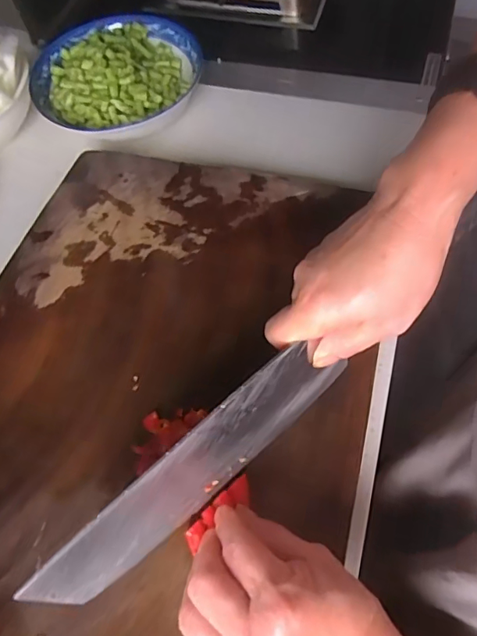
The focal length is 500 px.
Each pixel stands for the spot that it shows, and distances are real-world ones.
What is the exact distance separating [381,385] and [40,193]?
39.2 cm

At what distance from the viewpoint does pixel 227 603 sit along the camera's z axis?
25.7cm

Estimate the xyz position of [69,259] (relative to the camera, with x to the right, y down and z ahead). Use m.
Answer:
(-0.141, -0.051, 0.435)

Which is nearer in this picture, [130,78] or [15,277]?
[15,277]

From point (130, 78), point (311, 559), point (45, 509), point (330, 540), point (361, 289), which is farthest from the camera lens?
point (130, 78)

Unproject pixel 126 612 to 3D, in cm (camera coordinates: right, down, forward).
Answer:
(-6.4, 17.2, 31.8)

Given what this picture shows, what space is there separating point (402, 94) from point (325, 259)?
1.268 ft

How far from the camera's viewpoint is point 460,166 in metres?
0.230

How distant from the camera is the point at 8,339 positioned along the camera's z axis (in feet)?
1.322

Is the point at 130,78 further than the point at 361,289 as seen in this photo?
Yes

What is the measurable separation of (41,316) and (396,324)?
28.2cm

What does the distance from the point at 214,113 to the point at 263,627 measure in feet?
1.566

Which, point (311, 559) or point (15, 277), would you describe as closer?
point (311, 559)

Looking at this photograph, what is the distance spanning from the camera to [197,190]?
0.457 m

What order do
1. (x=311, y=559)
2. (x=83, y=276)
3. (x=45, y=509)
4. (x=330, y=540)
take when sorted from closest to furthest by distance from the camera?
1. (x=311, y=559)
2. (x=330, y=540)
3. (x=45, y=509)
4. (x=83, y=276)

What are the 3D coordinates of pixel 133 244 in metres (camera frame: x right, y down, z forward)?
(-0.089, -0.065, 0.434)

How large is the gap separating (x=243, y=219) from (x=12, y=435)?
239mm

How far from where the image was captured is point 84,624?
1.045 ft

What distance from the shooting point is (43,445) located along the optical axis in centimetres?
36.3

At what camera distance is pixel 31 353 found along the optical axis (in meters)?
0.392

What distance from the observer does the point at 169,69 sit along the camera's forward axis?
1.765 feet

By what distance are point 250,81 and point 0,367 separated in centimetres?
40.6

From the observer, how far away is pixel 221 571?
0.270 m
